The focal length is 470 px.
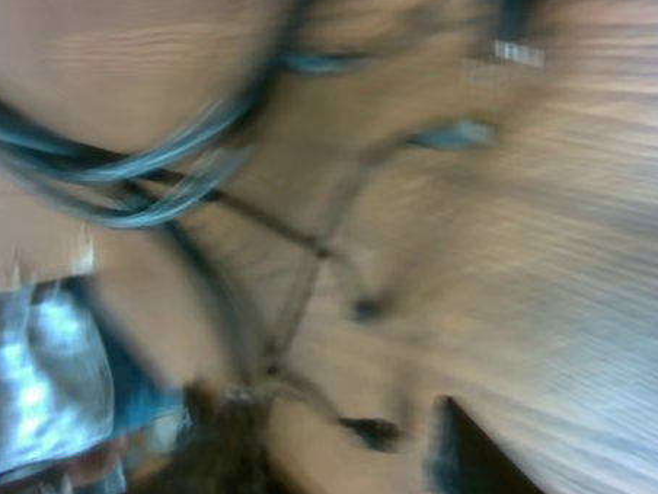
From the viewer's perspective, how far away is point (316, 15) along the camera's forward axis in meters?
0.261

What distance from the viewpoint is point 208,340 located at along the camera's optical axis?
1.590ft

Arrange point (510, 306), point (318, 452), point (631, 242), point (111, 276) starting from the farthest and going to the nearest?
point (111, 276)
point (318, 452)
point (510, 306)
point (631, 242)

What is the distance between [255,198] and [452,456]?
294 millimetres

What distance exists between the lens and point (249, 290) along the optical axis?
15.47 inches

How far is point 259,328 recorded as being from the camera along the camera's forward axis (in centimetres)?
39.4

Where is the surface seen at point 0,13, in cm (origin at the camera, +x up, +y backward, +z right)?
(32.2, -67.1, -45.2)

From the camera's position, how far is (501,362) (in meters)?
0.215

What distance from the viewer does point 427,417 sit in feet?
0.857

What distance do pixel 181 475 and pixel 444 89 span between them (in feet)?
0.620

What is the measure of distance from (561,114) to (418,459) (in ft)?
0.677

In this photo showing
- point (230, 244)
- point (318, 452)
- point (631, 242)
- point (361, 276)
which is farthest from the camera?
point (230, 244)

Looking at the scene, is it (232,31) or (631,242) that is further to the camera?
(232,31)

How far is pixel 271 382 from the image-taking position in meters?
0.399

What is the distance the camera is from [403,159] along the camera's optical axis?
0.768 feet

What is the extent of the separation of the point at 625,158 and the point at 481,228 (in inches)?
2.57

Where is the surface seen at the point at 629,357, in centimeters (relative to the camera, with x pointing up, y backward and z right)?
(-4.1, -16.9, 11.2)

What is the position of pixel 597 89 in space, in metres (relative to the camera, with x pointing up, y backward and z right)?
(0.055, -0.158, 0.094)

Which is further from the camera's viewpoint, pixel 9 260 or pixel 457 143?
pixel 9 260

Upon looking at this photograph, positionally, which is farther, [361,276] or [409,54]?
[361,276]

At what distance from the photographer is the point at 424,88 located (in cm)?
21.5

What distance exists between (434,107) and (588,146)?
72 millimetres

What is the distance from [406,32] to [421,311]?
0.449ft
